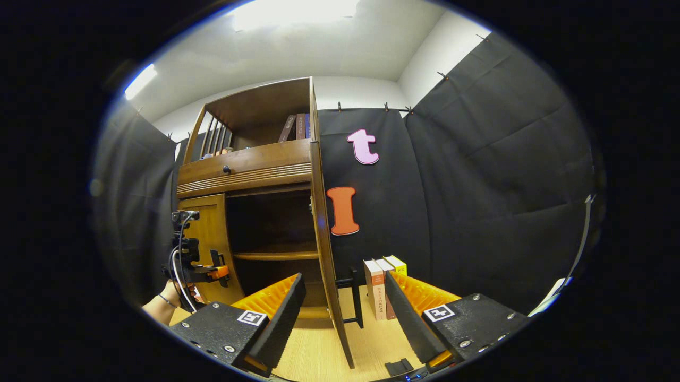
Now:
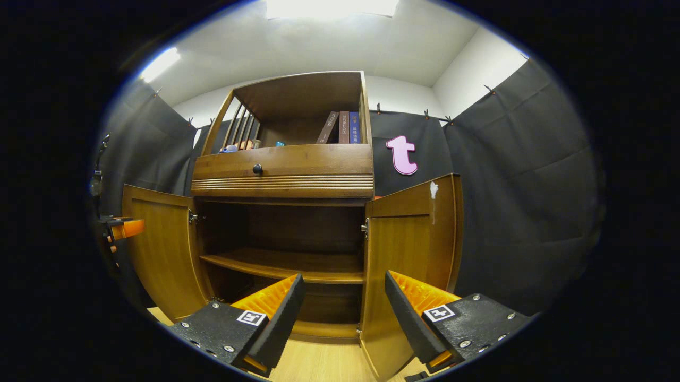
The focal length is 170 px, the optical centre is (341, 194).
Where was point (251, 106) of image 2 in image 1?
[222, 118]
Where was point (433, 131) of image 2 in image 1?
[393, 121]
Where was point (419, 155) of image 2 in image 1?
[380, 145]
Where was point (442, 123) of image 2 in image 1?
[402, 113]
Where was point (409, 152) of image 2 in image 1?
[369, 143]
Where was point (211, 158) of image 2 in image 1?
[191, 165]
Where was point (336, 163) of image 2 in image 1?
[287, 156]
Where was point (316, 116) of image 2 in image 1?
[279, 121]
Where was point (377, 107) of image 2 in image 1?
[338, 106]
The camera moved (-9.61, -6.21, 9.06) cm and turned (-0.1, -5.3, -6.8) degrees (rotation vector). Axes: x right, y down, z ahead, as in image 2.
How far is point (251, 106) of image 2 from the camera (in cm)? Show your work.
In image 1: (222, 118)
Lens distortion: too large to triangulate
Depth by eye ≈ 73.2 cm
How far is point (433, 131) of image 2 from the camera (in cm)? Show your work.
In image 1: (393, 121)
Lens distortion: too large to triangulate
Depth by eye ≈ 109.6 cm
